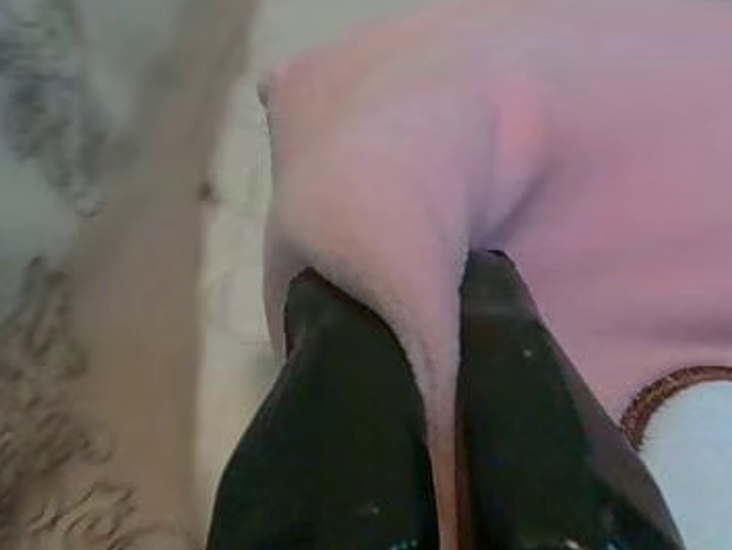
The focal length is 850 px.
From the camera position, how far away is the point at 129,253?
449 mm

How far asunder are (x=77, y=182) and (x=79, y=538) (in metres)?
0.177

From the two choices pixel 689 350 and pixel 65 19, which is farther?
pixel 65 19

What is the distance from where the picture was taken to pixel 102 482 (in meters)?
0.343

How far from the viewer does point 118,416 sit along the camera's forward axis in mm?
375

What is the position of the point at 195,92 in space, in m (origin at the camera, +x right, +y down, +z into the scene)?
(-0.138, -0.147, 0.669)

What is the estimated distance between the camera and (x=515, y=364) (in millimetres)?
68

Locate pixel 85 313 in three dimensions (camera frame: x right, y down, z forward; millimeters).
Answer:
(-130, 18, 390)

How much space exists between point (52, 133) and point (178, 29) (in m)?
0.307

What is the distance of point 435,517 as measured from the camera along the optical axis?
0.064 m

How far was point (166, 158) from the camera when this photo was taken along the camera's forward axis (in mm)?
556

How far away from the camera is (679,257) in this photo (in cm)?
12.0

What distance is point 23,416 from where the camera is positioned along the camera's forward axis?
0.329 meters

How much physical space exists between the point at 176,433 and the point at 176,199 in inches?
7.48

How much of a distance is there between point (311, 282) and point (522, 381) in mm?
21

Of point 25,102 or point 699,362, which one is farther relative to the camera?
point 25,102

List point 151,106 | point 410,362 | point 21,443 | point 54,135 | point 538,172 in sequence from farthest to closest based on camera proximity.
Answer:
point 151,106
point 54,135
point 21,443
point 538,172
point 410,362

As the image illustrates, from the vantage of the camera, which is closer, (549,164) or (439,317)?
(439,317)

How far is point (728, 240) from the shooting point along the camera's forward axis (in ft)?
0.400

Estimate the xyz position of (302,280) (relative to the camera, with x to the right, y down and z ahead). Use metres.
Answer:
(-0.006, 0.000, 0.078)

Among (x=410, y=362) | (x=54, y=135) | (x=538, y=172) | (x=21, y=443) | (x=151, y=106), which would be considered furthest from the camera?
(x=151, y=106)
